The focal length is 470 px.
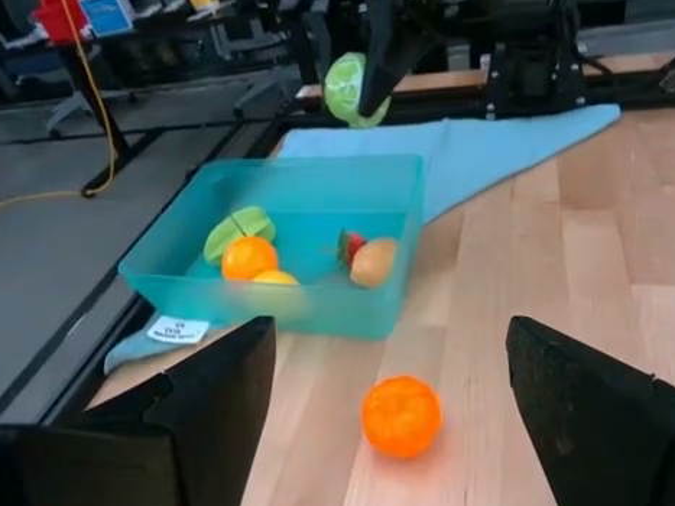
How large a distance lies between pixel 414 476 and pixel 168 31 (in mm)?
2062

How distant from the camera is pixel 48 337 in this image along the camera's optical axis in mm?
1815

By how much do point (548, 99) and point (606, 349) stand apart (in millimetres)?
366

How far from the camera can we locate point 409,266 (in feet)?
1.375

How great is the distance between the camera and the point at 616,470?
0.068 m

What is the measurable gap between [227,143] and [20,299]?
4.382 ft

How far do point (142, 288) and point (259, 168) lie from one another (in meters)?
0.185

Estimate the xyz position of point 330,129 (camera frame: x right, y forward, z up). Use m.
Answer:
(-0.010, 0.685, 0.180)

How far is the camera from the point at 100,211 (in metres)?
2.500

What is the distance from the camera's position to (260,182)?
532mm

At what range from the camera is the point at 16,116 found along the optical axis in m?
4.099

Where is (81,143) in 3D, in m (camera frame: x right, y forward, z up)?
(-1.798, 3.337, 0.768)

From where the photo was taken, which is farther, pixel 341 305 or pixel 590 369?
pixel 341 305

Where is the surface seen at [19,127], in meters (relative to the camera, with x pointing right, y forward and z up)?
(-2.569, 3.840, 1.011)

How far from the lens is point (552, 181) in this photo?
486mm

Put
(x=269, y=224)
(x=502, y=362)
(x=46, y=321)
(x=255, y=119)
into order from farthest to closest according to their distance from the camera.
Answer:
(x=255, y=119)
(x=46, y=321)
(x=269, y=224)
(x=502, y=362)

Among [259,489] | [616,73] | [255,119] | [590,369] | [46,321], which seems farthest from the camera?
[255,119]

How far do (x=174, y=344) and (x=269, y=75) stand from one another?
3.250 m

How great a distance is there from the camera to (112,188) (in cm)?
268.3

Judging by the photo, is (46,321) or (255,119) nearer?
(46,321)

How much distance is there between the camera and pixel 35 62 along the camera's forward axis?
3416 mm

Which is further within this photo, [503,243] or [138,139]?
[138,139]

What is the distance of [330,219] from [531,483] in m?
0.325
